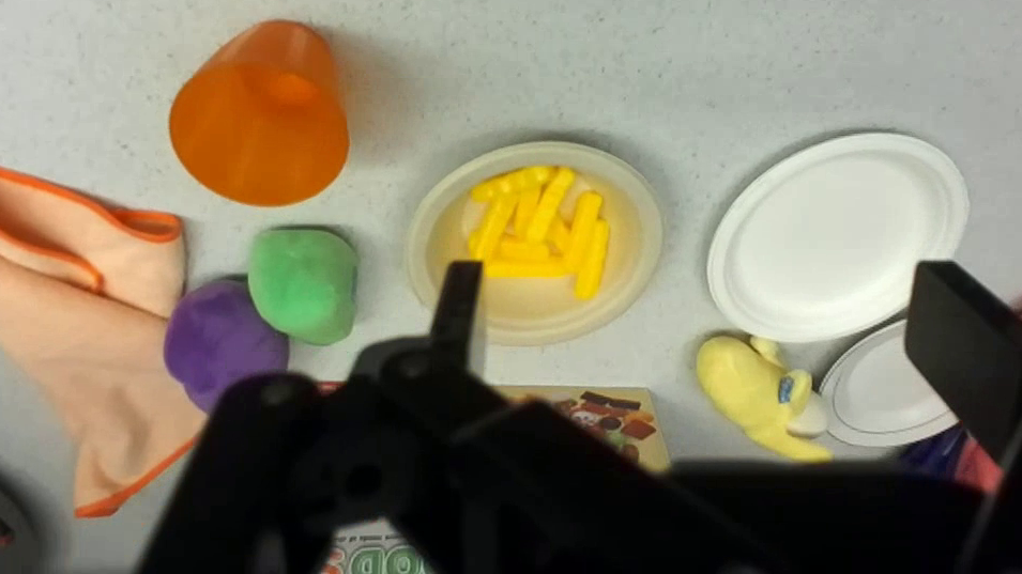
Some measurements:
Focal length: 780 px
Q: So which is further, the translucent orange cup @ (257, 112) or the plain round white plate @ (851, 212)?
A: The plain round white plate is farther.
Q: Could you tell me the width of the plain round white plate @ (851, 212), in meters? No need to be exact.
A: Probably around 0.18 m.
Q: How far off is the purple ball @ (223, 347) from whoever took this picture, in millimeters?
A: The purple ball @ (223, 347) sits about 456 mm away.
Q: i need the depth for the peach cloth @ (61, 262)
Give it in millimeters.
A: About 462 mm.
